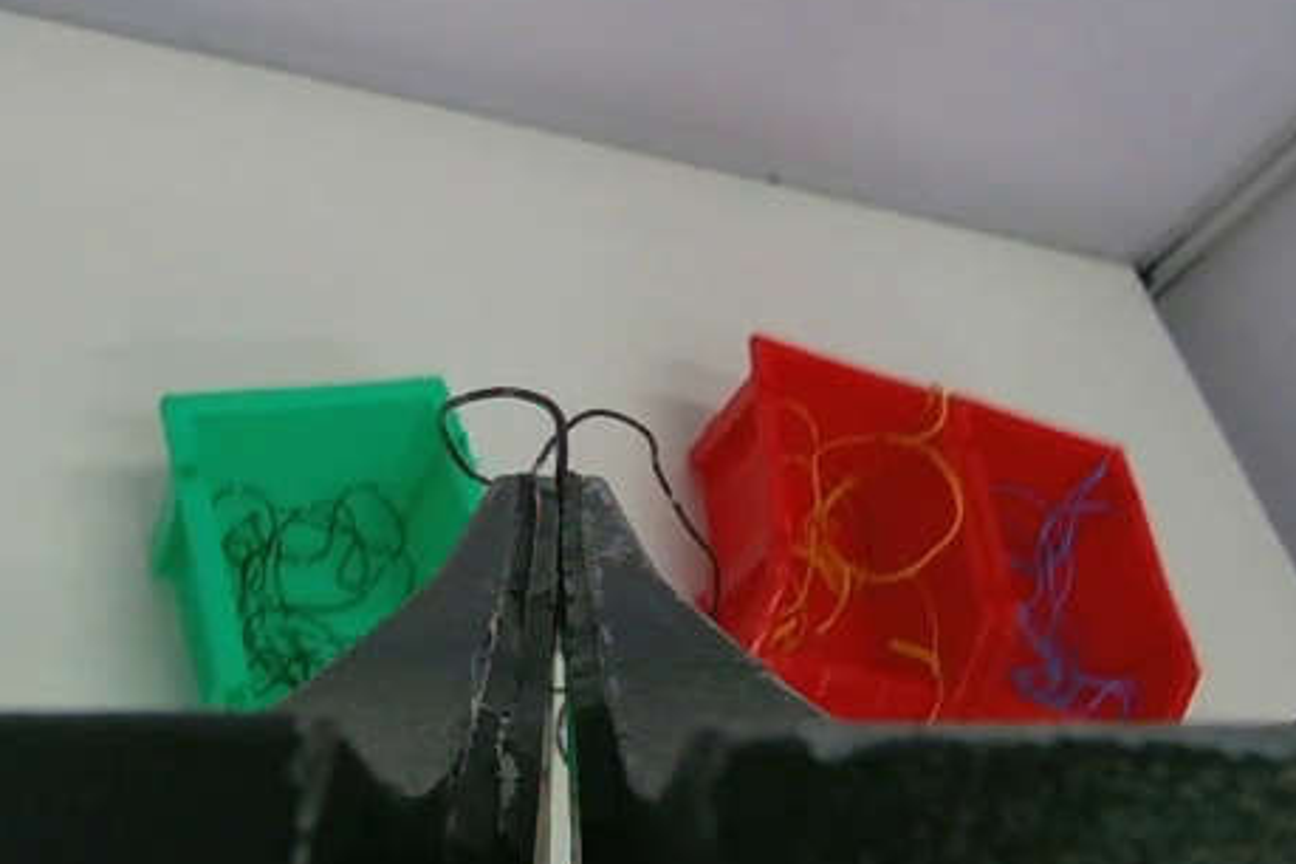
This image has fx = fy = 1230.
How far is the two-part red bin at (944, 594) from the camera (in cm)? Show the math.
True size ≈ 25.4 cm
Opposite edges: (705, 497), (1186, 642)
Size in pixels = √((1186 − 705)² + (642 − 497)²) = 502 px
Distance from the camera = focal length × true size / size in pixels = 1230 × 25.4 / 502 = 62.2 cm
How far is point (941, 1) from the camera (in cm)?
77.5
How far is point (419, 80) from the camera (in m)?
0.77
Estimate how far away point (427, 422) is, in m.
0.52
